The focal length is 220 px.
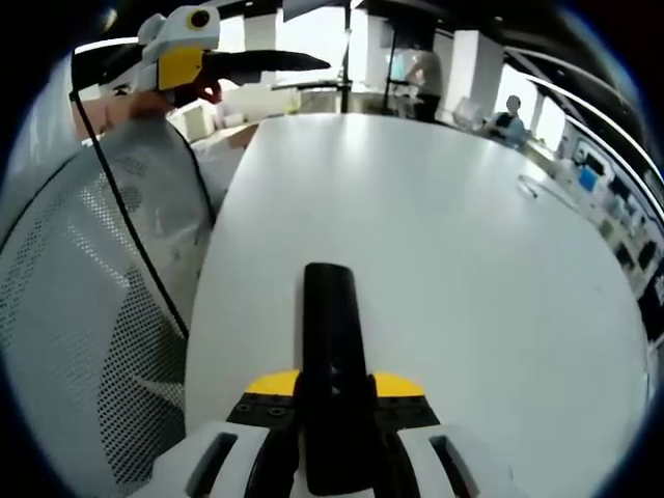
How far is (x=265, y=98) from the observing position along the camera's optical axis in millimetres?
2499

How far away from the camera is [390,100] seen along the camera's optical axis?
161.0 centimetres

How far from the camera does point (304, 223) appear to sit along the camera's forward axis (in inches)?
8.22

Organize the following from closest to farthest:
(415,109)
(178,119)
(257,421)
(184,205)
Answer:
(257,421) → (184,205) → (415,109) → (178,119)

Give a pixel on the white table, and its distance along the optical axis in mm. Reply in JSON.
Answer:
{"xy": [436, 239], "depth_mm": 204}

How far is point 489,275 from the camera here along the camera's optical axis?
6.96 inches

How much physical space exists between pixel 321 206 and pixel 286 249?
0.229ft

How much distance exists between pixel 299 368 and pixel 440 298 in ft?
0.390

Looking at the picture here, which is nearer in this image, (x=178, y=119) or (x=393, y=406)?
(x=393, y=406)

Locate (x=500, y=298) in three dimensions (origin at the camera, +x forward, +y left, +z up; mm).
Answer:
(160, -155, -29)

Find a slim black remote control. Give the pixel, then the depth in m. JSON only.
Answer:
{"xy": [332, 352], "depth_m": 0.107}

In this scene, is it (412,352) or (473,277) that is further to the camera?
(473,277)

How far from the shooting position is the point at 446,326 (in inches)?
5.69

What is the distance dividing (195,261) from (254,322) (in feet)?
0.320

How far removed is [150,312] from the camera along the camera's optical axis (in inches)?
5.02

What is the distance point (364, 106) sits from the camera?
1.830 m

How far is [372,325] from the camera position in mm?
145

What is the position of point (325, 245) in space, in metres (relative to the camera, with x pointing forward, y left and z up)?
(0.191, 0.008, 0.019)

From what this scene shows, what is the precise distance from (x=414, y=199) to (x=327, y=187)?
0.108 m
